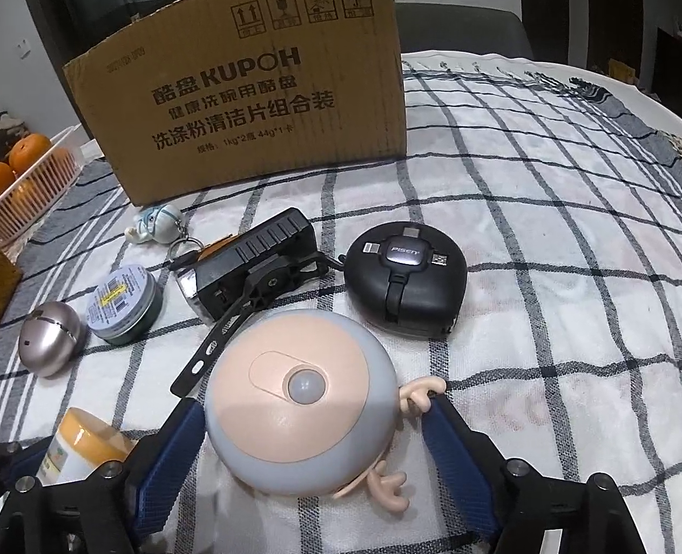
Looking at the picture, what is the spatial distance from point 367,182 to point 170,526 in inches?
8.84

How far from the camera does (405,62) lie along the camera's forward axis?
46.7 cm

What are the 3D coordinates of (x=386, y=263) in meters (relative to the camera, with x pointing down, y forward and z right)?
(-0.006, 0.136, 0.019)

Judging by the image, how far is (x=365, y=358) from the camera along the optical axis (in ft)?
0.349

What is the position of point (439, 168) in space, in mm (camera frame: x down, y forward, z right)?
(-79, 224, 71)

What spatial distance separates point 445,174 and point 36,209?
527mm

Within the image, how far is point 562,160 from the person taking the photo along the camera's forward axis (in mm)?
226

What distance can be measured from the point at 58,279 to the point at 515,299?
34.0 cm

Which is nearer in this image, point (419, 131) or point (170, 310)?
point (170, 310)

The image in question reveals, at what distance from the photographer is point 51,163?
1.084ft

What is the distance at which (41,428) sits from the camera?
122mm

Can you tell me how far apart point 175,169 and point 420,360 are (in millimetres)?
223

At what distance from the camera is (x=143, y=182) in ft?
0.763

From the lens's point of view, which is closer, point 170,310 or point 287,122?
point 170,310

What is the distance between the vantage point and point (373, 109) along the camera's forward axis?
0.203 metres

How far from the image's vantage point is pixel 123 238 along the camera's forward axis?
0.230m

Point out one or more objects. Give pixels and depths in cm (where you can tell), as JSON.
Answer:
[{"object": "round tin", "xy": [124, 304], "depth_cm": 15.3}, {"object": "bike light", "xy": [253, 263], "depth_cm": 15.0}, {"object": "round pink-and-grey night light", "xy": [302, 404], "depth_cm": 9.5}, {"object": "black cable reel", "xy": [405, 279]}, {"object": "silver egg-shaped case", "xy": [51, 338], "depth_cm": 13.9}, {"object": "KUPOH cardboard box", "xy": [243, 96], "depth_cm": 19.0}]

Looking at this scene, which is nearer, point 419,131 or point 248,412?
point 248,412
